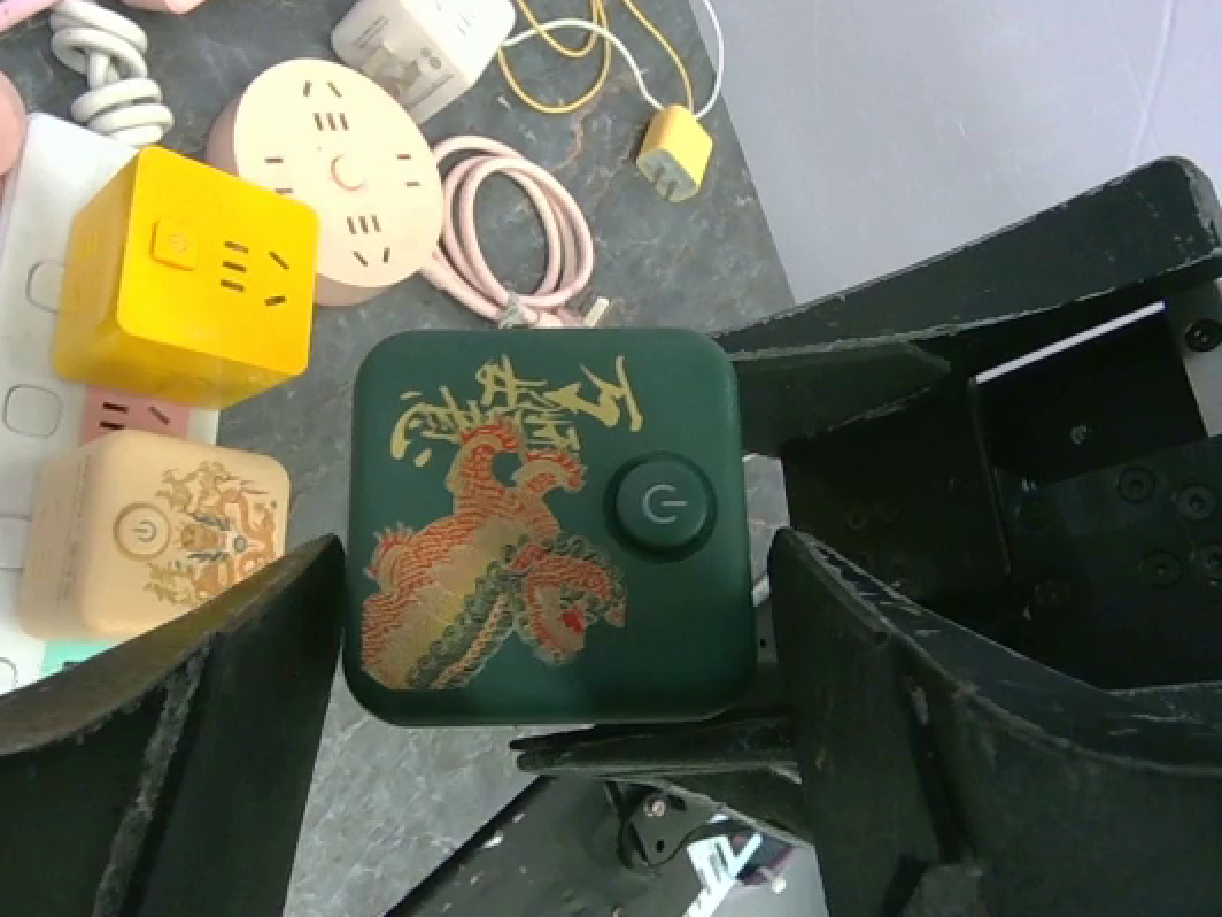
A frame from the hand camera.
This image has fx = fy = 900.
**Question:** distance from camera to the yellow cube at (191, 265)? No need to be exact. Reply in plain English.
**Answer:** That's 26 centimeters.

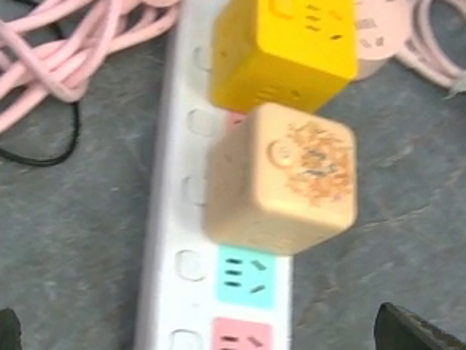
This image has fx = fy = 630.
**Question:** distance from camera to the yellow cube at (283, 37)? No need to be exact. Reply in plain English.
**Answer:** That's 31 centimeters.

